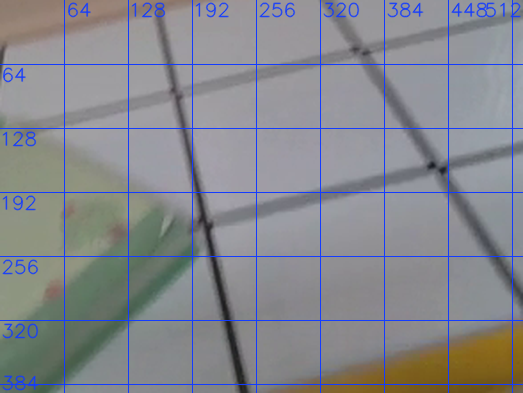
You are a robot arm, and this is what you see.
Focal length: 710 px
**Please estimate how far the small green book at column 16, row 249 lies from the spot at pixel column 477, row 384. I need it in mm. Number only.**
176

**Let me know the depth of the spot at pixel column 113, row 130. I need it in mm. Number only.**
347

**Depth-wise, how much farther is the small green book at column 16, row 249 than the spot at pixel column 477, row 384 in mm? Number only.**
66

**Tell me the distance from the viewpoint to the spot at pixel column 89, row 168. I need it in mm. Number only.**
308

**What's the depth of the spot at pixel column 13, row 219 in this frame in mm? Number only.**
291

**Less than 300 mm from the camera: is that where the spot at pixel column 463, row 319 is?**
Yep

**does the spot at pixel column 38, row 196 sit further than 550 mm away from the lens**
Nope

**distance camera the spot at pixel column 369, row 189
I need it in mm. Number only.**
295

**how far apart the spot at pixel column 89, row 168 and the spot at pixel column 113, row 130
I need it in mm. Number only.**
45

